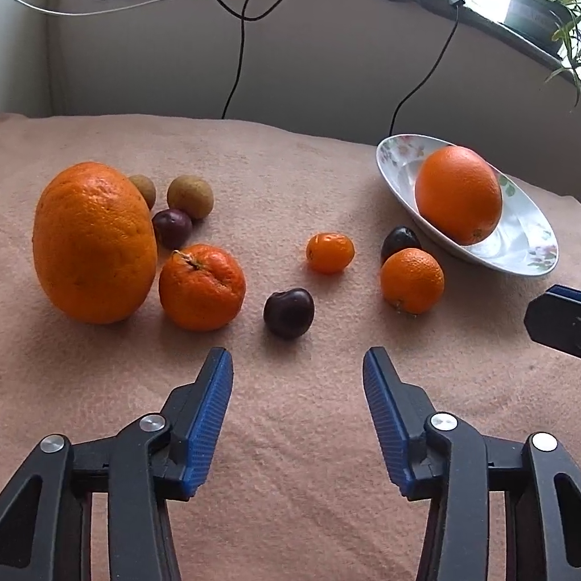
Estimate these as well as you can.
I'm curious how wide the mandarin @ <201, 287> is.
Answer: 3.9 cm
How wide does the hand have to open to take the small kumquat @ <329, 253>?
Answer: 2.9 cm
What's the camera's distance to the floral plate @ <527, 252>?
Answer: 24.4 cm
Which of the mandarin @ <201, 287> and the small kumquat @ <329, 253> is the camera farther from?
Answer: the small kumquat
